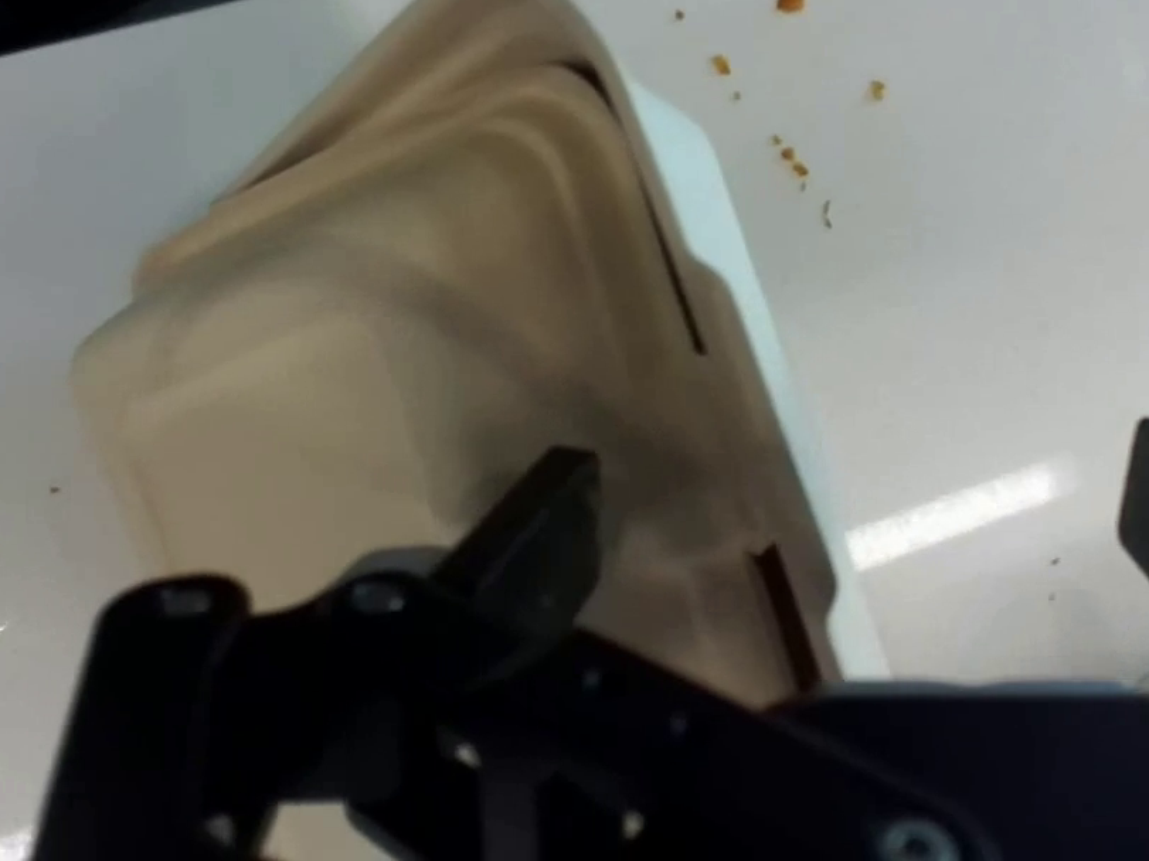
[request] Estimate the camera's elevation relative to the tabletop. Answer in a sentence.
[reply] It's 27.2 cm up.
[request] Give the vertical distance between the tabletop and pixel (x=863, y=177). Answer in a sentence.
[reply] It's 0.0 cm up.
